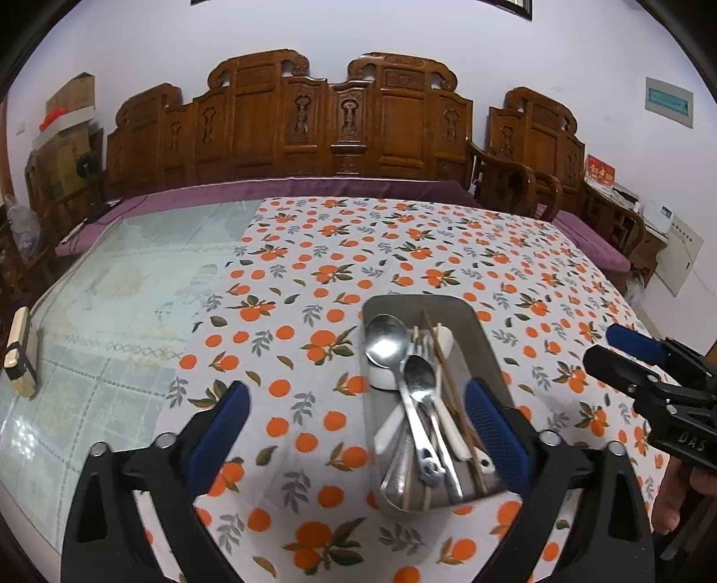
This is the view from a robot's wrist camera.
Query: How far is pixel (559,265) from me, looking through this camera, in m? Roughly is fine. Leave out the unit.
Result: 0.48
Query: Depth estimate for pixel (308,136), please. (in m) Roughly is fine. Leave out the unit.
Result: 1.08
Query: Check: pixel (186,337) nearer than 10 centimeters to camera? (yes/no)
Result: No.
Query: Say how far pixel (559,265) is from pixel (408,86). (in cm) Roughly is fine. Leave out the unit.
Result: 107
